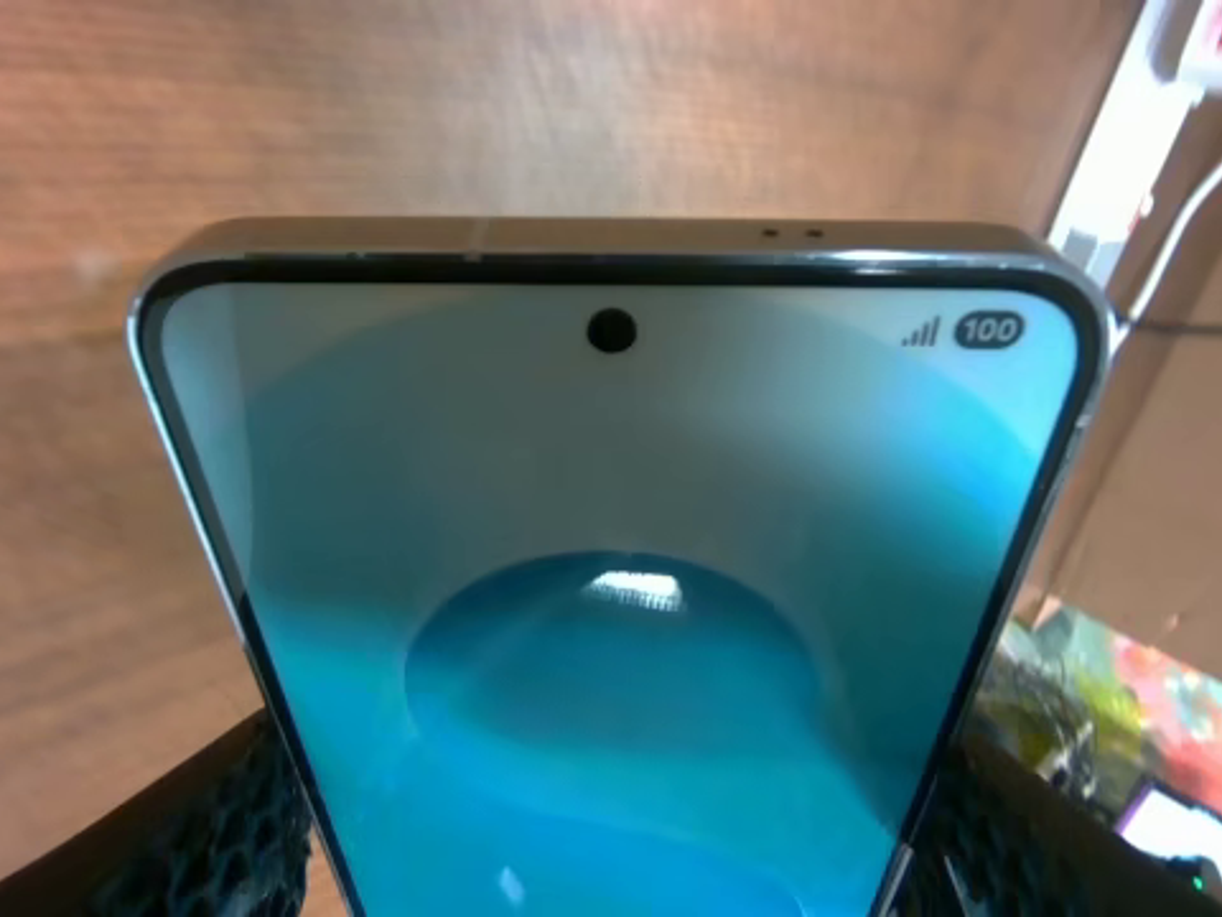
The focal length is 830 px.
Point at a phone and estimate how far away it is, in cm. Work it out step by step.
Location: (619, 469)
Endpoints: (215, 568), (1022, 568)
Size in the image = 1022 − 215 = 807 px
Actual size ≈ 7.0 cm
Distance = focal length × actual size / size in the image = 830 × 7.0 / 807 = 7.2 cm
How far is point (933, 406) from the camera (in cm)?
6.2
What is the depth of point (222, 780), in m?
0.07
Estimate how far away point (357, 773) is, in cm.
8.6
